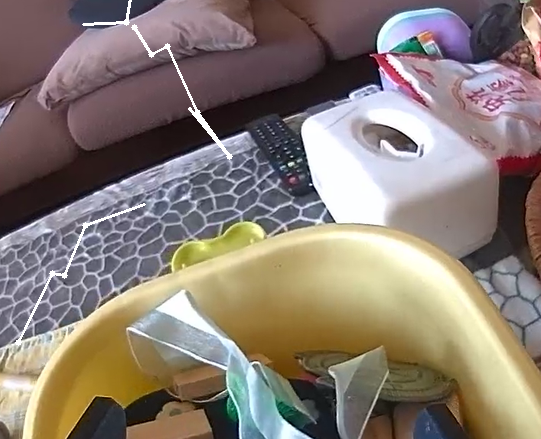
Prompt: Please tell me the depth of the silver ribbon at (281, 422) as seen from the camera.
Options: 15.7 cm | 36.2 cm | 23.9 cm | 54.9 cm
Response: 15.7 cm

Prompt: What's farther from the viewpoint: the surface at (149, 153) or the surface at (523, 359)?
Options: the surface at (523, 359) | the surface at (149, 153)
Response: the surface at (149, 153)

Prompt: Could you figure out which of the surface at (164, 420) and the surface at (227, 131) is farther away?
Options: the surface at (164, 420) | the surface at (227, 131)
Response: the surface at (227, 131)

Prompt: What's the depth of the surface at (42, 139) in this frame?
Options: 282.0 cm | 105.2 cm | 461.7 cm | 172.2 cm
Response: 105.2 cm

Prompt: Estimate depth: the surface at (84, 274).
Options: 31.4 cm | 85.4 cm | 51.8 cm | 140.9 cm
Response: 51.8 cm

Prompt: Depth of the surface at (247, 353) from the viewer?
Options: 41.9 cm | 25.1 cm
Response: 25.1 cm

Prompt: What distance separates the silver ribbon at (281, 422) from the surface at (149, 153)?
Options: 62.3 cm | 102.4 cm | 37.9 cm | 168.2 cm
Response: 102.4 cm

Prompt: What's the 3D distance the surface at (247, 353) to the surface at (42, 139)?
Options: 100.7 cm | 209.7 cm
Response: 100.7 cm

